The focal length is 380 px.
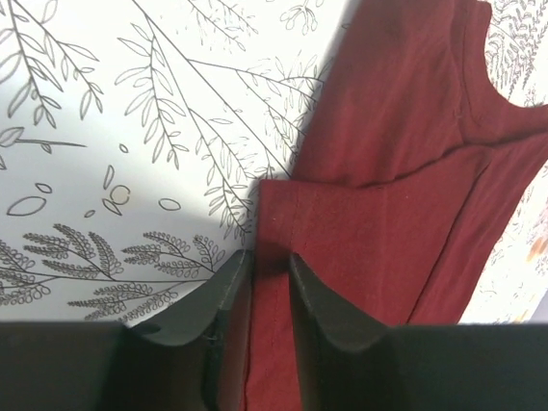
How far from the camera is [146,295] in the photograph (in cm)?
12.9

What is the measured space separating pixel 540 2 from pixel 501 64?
0.042 metres

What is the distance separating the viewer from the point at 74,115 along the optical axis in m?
0.094

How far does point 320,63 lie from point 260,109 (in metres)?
0.029

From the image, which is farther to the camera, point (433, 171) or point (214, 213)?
point (433, 171)

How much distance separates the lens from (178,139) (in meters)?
0.114

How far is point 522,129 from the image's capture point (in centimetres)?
25.9

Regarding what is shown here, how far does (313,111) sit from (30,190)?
3.81 inches

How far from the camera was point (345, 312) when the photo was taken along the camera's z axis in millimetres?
86

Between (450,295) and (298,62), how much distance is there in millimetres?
246

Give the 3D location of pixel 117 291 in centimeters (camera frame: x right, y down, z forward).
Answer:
(-5.1, 2.8, 12.2)

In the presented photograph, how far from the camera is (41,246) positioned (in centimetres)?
10.1

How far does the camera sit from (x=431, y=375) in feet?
0.101

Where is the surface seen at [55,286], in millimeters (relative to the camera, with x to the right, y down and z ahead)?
(-64, 24, 108)

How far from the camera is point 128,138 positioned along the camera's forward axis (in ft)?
0.343

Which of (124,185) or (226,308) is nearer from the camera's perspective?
(226,308)

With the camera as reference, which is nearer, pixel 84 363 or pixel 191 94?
pixel 84 363
